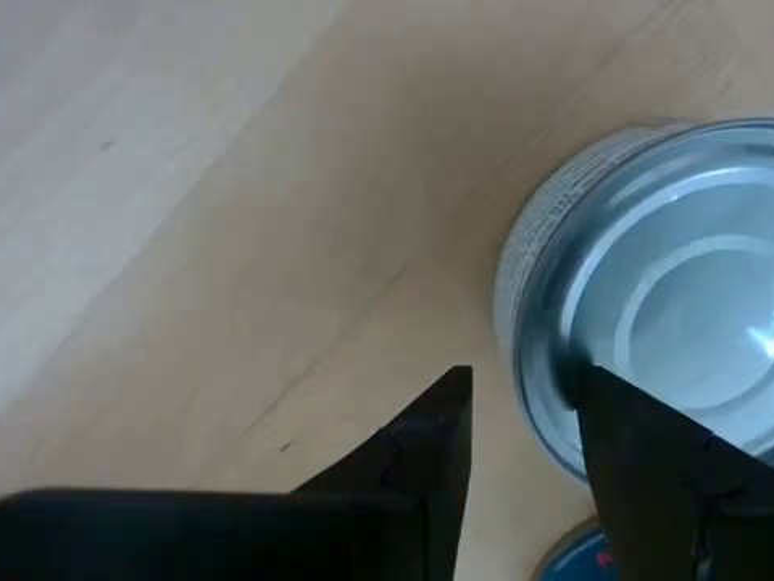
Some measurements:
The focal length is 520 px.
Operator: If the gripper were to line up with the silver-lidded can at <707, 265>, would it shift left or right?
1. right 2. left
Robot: 1
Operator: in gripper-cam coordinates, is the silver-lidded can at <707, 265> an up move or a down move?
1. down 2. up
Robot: 2
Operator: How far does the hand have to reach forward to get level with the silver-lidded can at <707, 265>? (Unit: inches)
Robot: 0.4 inches
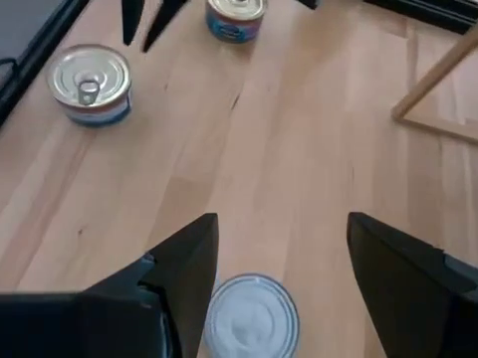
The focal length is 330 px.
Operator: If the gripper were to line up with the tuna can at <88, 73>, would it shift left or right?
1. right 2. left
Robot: 2
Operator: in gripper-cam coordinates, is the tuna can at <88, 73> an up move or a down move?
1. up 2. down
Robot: 1
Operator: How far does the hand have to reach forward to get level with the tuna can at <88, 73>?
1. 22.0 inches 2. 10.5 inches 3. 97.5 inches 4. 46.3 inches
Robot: 2
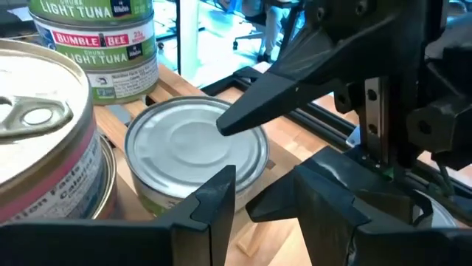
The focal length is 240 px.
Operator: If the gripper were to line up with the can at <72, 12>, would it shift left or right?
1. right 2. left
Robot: 2
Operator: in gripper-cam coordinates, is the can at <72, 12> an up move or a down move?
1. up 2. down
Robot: 1
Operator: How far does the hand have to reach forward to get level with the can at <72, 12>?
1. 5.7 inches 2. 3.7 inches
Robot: 2
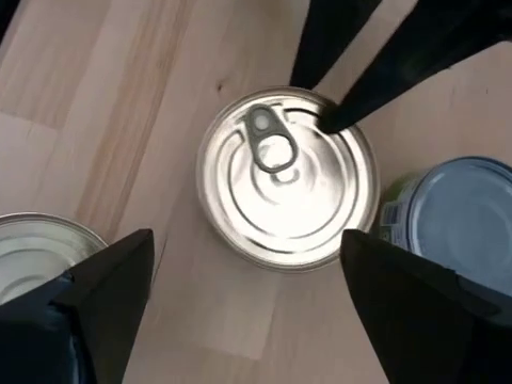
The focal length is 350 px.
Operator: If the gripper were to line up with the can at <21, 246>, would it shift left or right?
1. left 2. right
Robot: 1
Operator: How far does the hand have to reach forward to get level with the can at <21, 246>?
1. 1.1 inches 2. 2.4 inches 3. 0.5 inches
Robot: 1
